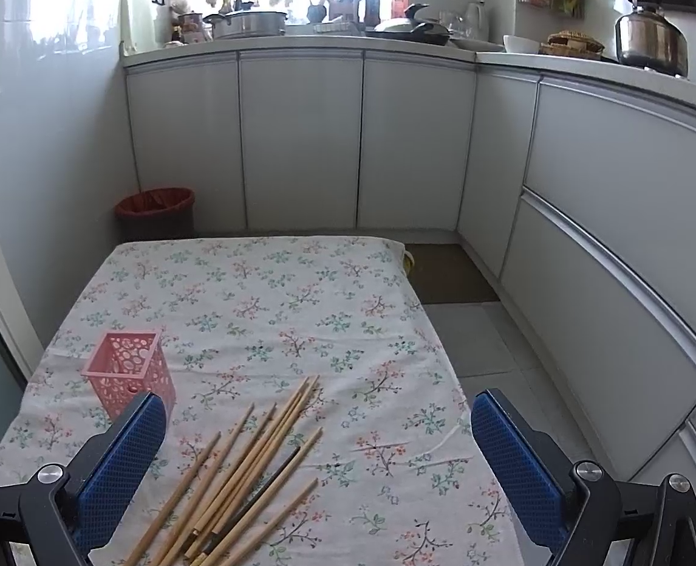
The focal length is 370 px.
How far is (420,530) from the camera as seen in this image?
29.5cm

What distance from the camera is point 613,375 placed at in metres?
0.605

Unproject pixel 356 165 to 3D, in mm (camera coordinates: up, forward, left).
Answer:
(400, 1240, -34)

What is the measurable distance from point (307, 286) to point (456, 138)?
2.965 ft

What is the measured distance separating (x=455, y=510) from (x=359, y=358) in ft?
0.804

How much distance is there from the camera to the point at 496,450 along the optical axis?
94mm

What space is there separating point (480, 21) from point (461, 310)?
128.4 cm

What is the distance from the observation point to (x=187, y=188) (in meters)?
1.199

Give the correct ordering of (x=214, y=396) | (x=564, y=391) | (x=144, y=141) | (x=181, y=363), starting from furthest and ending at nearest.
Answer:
(x=144, y=141) → (x=564, y=391) → (x=181, y=363) → (x=214, y=396)

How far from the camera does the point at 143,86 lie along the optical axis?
3.218 ft

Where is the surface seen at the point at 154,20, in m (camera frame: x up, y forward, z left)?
(1.049, 1.067, 0.740)

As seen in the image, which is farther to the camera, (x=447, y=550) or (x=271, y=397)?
(x=271, y=397)

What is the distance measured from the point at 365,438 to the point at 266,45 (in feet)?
3.655

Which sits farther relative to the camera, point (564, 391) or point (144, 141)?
point (144, 141)

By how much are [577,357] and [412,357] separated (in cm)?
50.4

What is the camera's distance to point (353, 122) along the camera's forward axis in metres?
1.158

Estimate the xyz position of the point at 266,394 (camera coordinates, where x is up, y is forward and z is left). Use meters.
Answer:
(-0.137, 0.438, 0.099)

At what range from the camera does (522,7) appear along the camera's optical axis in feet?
3.707

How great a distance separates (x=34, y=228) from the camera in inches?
23.58

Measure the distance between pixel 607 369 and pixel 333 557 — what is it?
0.658m

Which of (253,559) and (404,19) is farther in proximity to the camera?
(404,19)

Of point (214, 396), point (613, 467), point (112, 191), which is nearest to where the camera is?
point (214, 396)

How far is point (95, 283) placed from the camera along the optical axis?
0.594 meters
